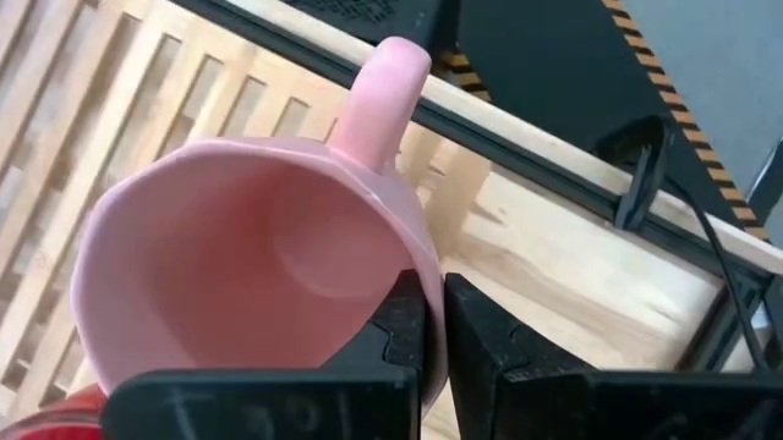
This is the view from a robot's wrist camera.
The span of the handle along its longest direction is 36mm.
A gripper closing on the handle needs an opening of about 18mm.
Of the handle and the pink mug, the camera is closer to the handle.
